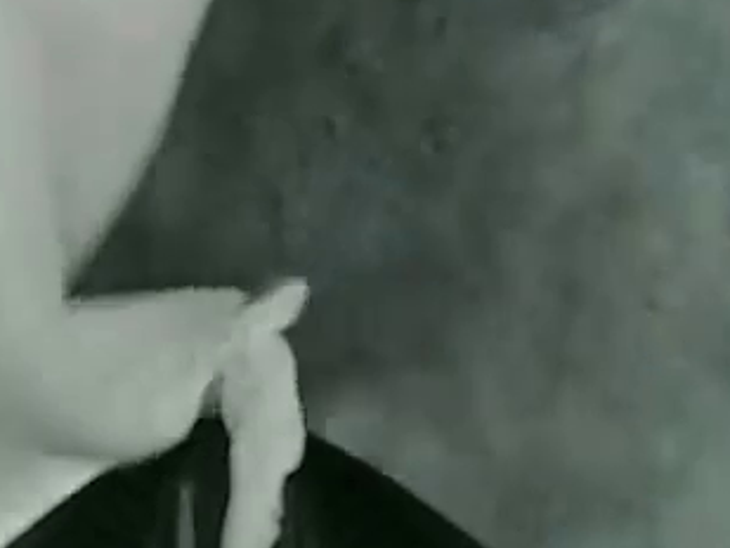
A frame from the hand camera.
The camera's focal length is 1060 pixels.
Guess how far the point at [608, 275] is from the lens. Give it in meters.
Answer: 0.125 meters
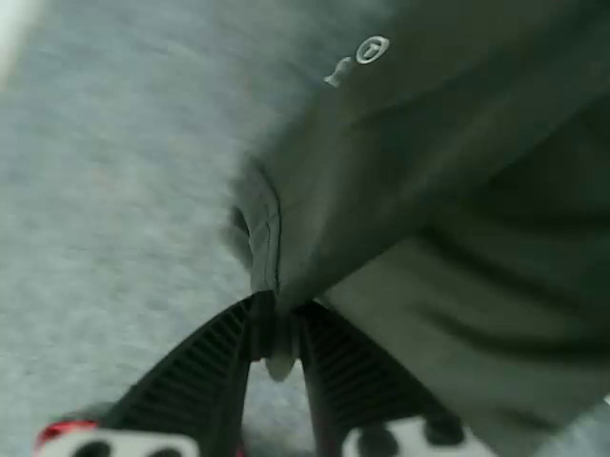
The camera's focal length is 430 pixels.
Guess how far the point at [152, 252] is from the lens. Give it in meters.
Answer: 0.247 meters
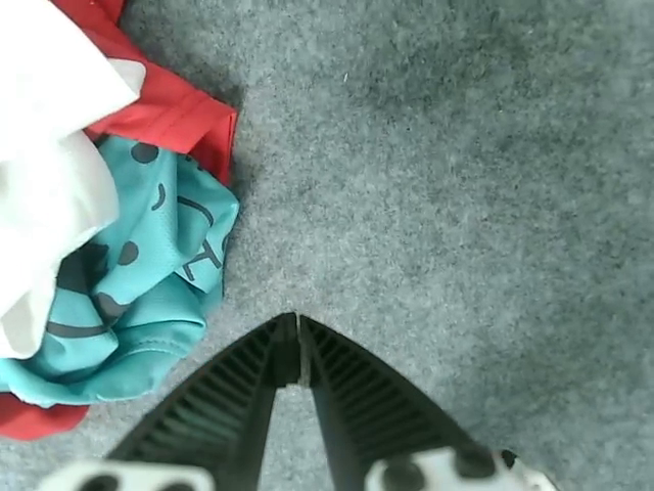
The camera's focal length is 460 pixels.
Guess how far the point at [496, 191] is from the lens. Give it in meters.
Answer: 0.211 meters
